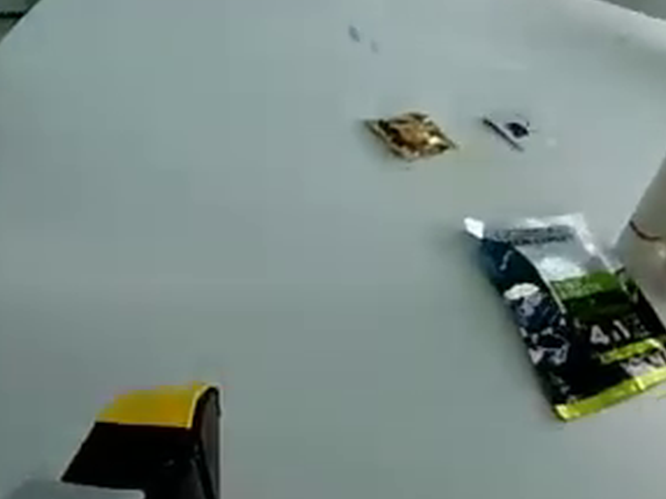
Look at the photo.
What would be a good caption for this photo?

Two packets and a small scrap lie on a pale surface, with a black and yellow object in the corner.

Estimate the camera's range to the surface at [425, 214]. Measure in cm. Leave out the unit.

34.9

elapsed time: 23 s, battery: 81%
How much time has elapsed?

23 seconds

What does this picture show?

It shows a light-coloured surface with a couple of shiny packets and a few other items on it, seen from above at an angle.

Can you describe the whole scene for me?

A pale, smooth surface holds a few scattered items, including a shiny gold-brown packet and a larger dark packet with green and yellow-green areas. Part of a white object shows at the right edge, and a black and yellow object sticks into view at the lower left. A small dark and whitish scrap lies near the gold-brown packet.

